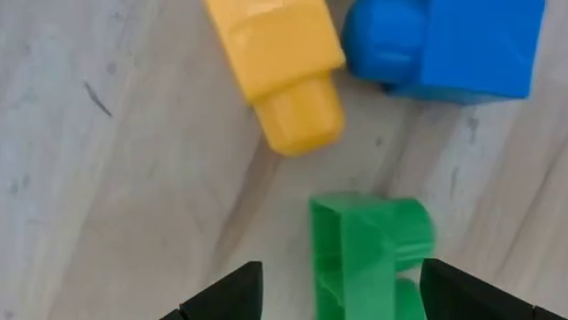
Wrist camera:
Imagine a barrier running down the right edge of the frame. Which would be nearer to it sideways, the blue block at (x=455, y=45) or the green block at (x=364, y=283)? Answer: The blue block.
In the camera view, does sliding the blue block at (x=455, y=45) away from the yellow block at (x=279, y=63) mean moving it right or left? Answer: Right.
